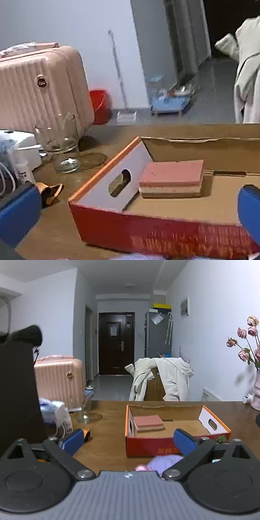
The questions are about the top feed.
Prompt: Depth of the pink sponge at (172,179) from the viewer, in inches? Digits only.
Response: 21.2

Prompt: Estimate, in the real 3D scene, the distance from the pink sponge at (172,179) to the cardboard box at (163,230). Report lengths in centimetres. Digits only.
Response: 16.0

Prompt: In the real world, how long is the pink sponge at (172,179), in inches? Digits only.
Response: 4.1

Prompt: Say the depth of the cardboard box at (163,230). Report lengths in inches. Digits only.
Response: 15.1

